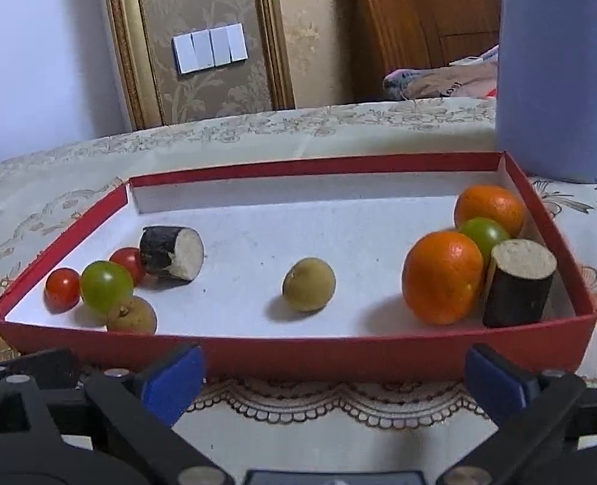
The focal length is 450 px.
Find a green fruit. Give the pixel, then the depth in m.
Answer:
(482, 232), 0.227 m

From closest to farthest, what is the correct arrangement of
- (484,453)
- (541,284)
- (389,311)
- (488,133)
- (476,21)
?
(484,453) → (541,284) → (389,311) → (488,133) → (476,21)

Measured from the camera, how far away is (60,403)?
0.080 m

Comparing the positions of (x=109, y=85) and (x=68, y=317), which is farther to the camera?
(x=109, y=85)

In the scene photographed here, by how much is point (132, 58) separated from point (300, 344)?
0.910 meters

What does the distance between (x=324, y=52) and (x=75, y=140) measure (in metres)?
0.707

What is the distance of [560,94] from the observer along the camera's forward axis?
31.7 centimetres

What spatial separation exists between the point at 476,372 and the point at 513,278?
0.088 metres

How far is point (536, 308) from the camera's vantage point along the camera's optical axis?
0.193 meters

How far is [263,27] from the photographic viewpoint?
3.415 feet

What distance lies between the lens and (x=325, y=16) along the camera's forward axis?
3.805ft

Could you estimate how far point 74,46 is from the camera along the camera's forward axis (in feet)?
2.947

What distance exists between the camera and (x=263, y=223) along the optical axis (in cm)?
34.2

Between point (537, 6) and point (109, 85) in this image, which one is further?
point (109, 85)

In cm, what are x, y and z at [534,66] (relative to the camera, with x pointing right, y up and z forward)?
(19.7, 15.1, 32.7)

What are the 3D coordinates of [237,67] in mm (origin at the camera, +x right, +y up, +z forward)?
(-155, 426, 1046)

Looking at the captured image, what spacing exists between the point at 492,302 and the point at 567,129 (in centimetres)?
21.8

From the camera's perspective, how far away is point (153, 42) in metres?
0.913
